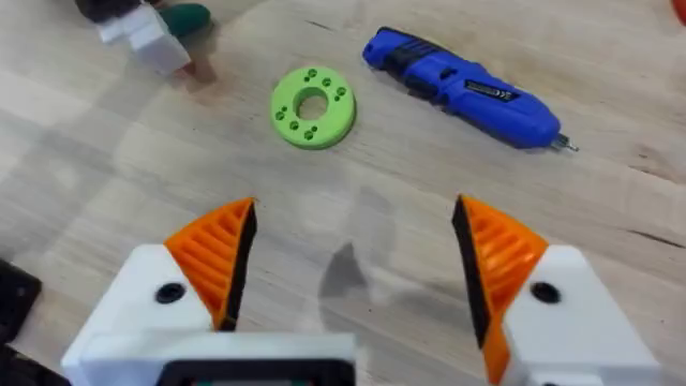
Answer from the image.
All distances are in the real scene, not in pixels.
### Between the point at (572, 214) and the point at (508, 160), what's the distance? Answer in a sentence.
The 3D distance between the point at (572, 214) and the point at (508, 160) comes to 8 cm.

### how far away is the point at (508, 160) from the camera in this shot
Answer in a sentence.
Measured from the camera, the point at (508, 160) is 39 cm away.

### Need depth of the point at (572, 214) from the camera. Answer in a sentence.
In this image, the depth of the point at (572, 214) is roughly 38 cm.

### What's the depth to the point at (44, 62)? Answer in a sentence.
The distance between the lens and the point at (44, 62) is 48 cm.

